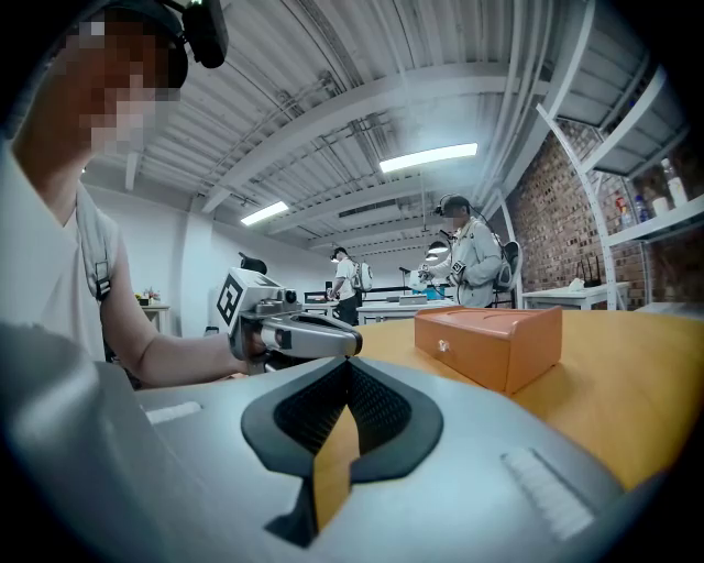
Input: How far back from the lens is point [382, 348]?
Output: 450mm.
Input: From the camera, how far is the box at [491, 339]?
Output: 180mm.
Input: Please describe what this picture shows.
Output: A fisheye view from a gripper shows a person at a table with an orange box and another gripper, while other people work at tables in a white-ceilinged workshop with a brick wall.
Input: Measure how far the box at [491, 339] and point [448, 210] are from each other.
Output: 1226mm.
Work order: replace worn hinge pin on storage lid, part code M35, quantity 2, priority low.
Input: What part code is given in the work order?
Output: The part code is M35.
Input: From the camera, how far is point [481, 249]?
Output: 940mm.
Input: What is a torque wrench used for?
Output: A torque wrench is used to tighten a bolt or nut to a set amount of torque.
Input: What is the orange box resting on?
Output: The orange box is on a yellowish-brown tabletop.
